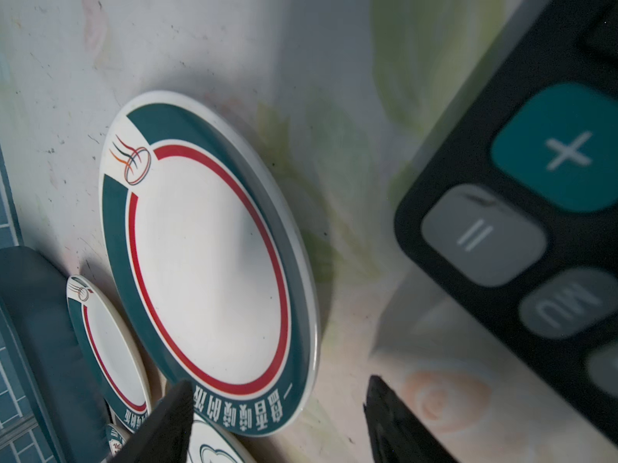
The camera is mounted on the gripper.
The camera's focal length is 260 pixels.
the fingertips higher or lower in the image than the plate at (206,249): Lower
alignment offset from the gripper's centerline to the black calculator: 55 mm to the right and 67 mm up
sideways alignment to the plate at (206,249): 38 mm to the left
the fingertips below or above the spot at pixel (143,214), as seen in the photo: Below
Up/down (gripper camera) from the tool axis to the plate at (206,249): Up
